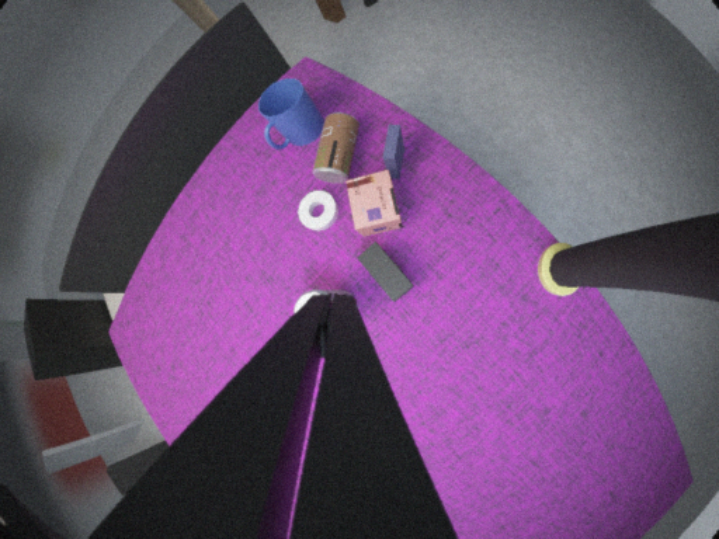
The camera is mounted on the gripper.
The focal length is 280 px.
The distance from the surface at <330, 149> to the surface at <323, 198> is 0.091 m.
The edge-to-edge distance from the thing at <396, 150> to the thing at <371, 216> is 0.010 m.
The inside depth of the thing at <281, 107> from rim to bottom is 0.115 m.
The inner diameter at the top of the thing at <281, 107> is 0.089 m.
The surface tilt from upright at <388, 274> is 90 degrees.
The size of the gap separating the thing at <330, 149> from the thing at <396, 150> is 0.067 m.
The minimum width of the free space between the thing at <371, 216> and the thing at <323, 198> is 0.036 m.
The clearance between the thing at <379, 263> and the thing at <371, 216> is 0.024 m.
